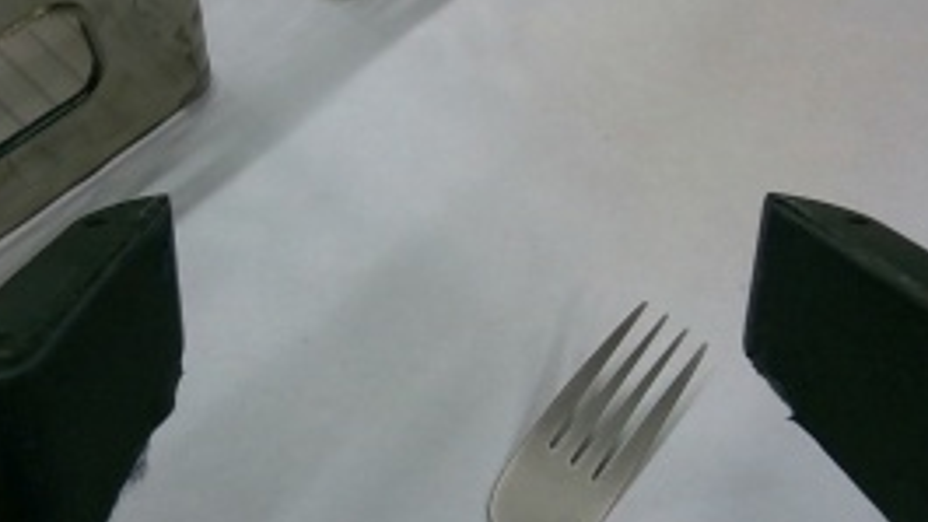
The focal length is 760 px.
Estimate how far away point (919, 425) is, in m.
0.073
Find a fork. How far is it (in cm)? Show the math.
Location: (572, 467)
Opposite edges: (530, 429), (621, 493)
Size in pixels = sqrt((621 - 530)^2 + (493 - 429)^2) = 111 px
Actual size ≈ 2.5 cm
Distance from the camera = focal length * actual size / size in pixels = 760 * 2.5 / 111 = 17.1 cm
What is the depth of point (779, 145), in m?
0.231
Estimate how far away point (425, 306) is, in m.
0.193
